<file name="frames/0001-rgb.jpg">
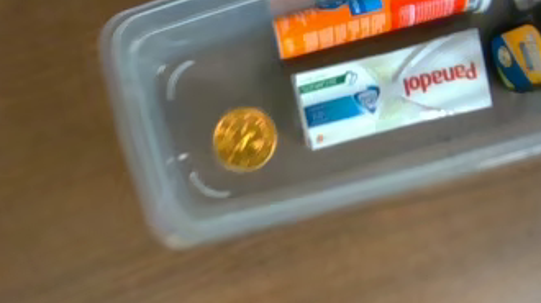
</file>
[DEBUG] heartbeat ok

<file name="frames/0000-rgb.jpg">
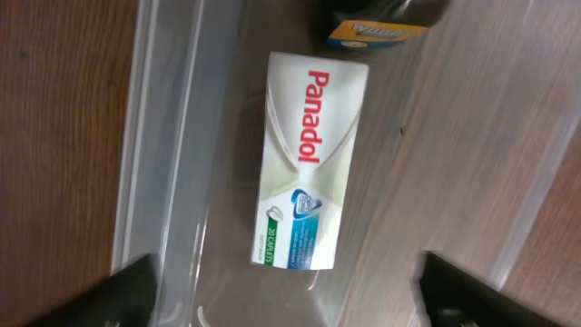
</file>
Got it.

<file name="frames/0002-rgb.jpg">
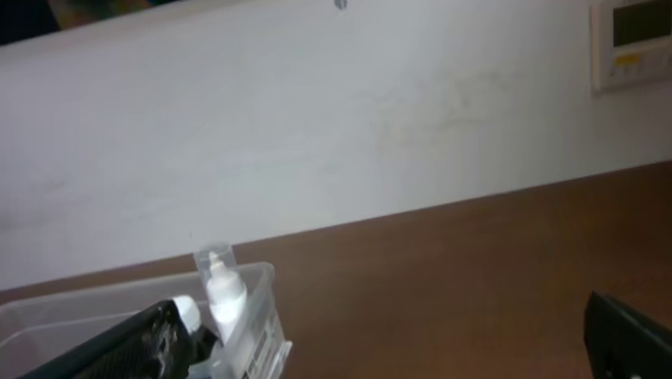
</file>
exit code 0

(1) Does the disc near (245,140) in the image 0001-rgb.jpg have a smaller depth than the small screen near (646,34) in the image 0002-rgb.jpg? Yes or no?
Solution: yes
